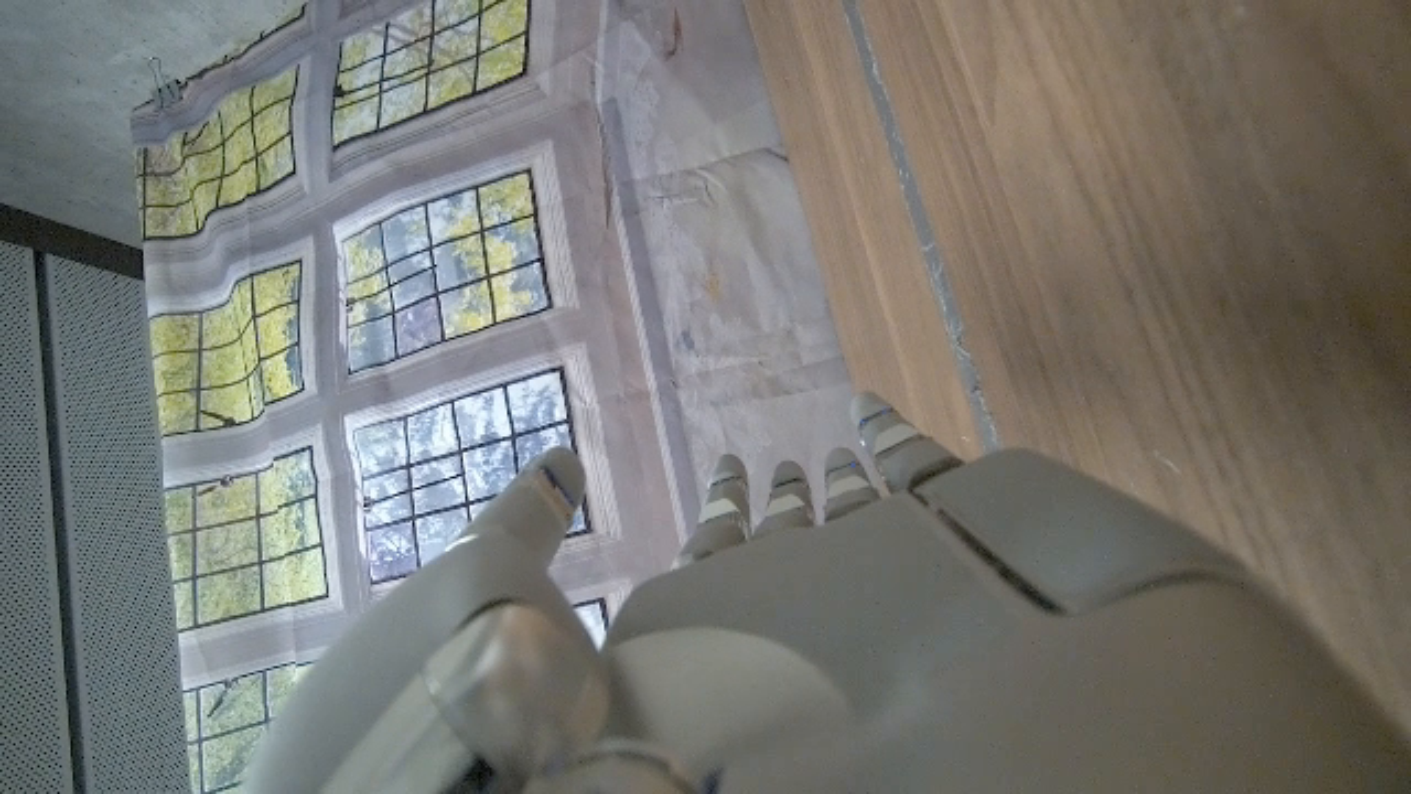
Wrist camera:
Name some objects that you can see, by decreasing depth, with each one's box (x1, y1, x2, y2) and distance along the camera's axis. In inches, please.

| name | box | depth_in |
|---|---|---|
| metal clip | [148, 57, 181, 110] | 30.8 |
| window print fabric backdrop | [134, 0, 844, 792] | 24.1 |

